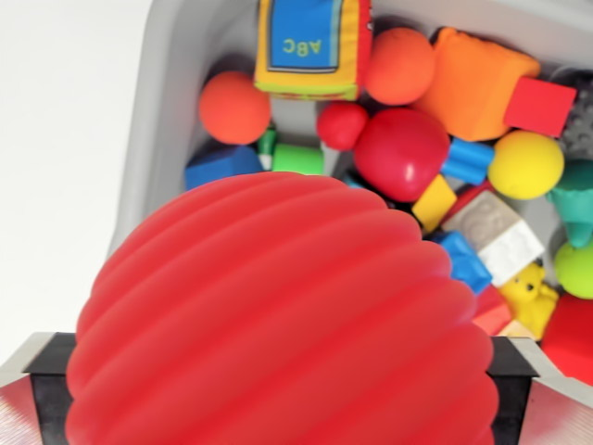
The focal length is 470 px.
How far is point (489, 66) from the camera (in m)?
0.376
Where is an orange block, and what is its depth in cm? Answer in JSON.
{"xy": [478, 73], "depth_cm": 38.2}
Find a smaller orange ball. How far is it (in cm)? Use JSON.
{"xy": [235, 110], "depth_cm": 38.0}
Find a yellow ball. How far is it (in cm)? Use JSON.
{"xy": [525, 169], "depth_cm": 40.5}
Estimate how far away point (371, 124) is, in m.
0.397
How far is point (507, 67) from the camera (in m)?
0.378
